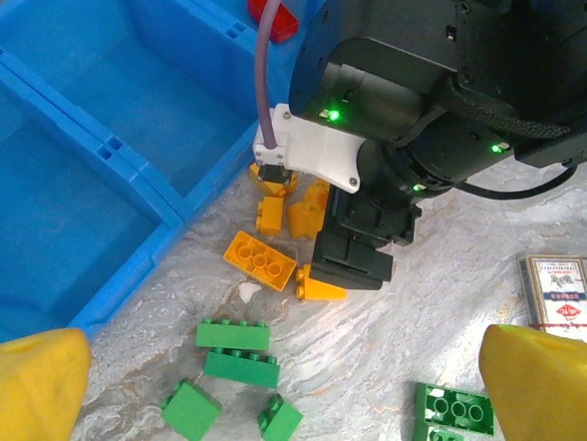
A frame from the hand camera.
Prompt: What's the distance to the orange-yellow bricks from the camera position?
Response: 37.6 cm

Prompt: Is the orange-yellow bricks sitting left or right of the fingertips?
Response: left

